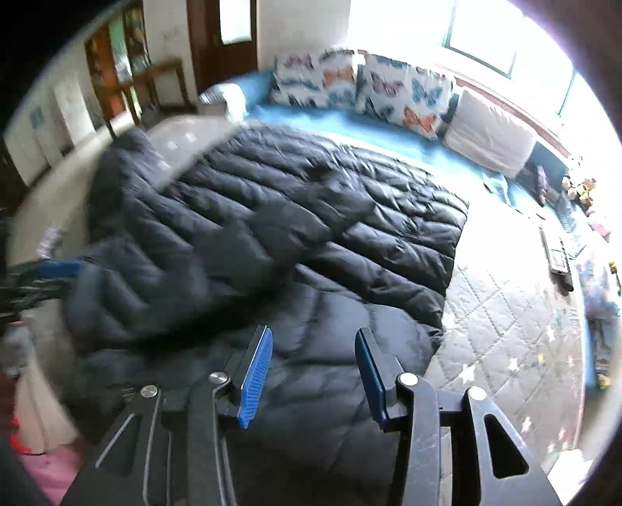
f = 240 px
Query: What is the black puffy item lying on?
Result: It is lying on a pale quilted cover with a star print.
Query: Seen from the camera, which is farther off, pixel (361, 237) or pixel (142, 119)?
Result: Pixel (142, 119).
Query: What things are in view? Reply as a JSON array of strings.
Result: ["black puffer jacket", "quilted cover", "butterfly-print pillows", "plain white pillow", "blue sofa", "remote control", "gripper fingers", "window", "door", "wooden table"]
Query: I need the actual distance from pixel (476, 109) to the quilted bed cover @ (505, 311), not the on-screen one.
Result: 1313 mm.
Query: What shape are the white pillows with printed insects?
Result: They are roughly square.
